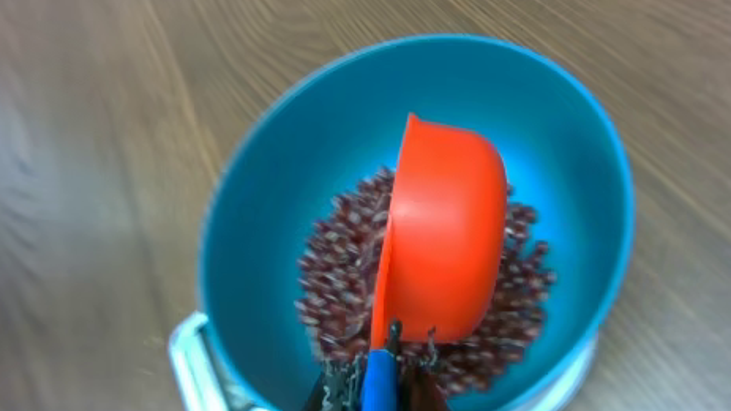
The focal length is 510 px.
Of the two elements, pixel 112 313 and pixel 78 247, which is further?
pixel 78 247

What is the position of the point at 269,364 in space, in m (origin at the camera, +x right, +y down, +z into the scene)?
(-0.037, 0.062, 0.202)

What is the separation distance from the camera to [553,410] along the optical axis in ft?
0.70

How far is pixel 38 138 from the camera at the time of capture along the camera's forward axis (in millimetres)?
488

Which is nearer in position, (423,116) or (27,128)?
(423,116)

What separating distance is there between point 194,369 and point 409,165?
0.22m

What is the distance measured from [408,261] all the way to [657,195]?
7.95 inches

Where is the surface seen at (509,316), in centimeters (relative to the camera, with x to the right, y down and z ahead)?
(5.9, 4.6, 20.9)

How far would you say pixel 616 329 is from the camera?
0.24m

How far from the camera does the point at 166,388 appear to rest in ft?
1.01

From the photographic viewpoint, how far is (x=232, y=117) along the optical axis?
1.332ft

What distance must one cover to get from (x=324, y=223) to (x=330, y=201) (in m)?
0.01

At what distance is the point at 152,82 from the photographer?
1.534ft

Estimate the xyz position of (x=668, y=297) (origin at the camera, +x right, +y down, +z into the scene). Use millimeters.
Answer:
(145, 44, 236)

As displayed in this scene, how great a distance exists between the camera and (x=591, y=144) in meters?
0.19

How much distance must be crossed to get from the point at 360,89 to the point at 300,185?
5.7cm

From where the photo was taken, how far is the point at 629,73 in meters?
0.30

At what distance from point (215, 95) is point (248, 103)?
38 mm

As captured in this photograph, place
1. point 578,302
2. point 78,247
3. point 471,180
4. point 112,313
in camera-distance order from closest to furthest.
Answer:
point 471,180 → point 578,302 → point 112,313 → point 78,247

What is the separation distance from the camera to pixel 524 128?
0.23 metres

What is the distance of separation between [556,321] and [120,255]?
1.003 feet

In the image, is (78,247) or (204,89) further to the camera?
(204,89)

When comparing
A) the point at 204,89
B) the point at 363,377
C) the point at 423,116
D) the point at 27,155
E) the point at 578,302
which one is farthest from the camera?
the point at 27,155
